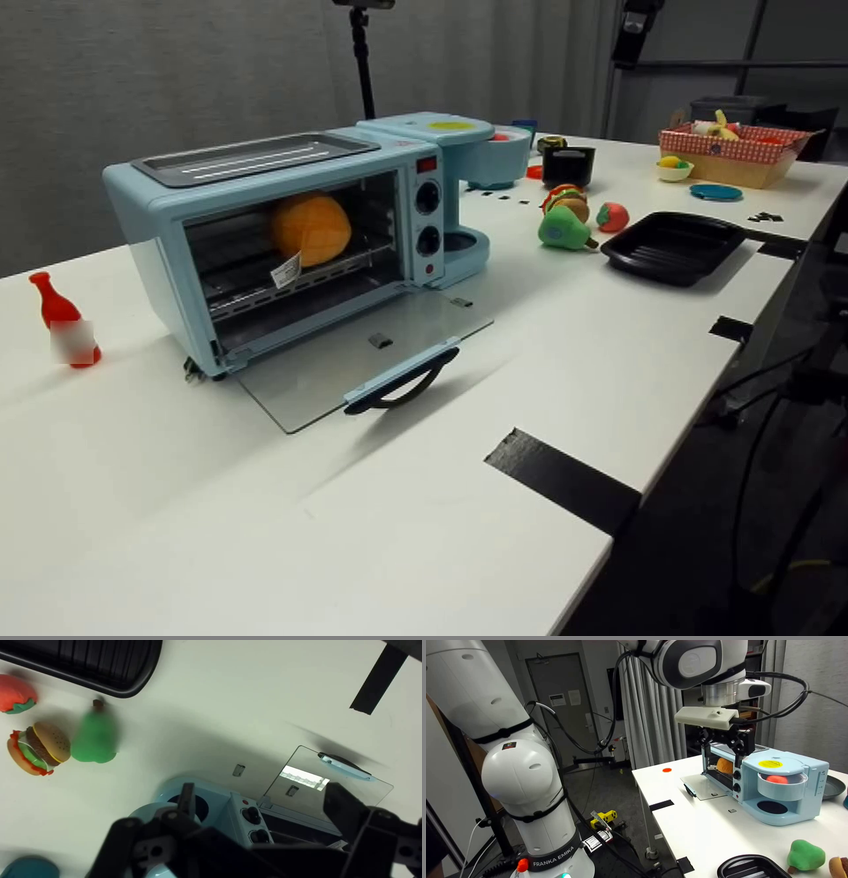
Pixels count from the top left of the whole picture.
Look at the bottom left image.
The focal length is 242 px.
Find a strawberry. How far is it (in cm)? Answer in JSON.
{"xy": [16, 693], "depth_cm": 33.0}
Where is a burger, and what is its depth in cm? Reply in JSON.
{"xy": [39, 747], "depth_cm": 35.6}
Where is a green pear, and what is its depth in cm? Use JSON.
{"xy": [93, 739], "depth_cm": 36.2}
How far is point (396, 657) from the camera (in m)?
0.42
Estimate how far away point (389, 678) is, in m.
0.44
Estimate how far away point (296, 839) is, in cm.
47.1
